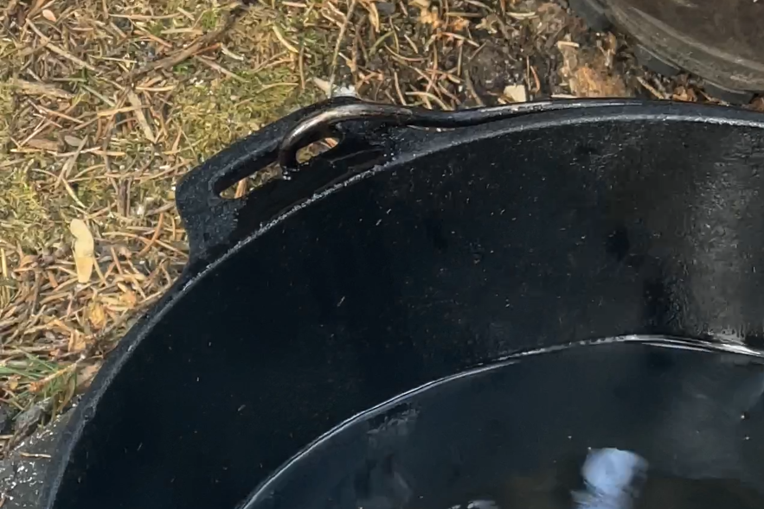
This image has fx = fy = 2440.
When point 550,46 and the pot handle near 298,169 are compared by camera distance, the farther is point 550,46.
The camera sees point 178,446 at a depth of 747 mm.
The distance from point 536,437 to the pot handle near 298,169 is 122 mm.
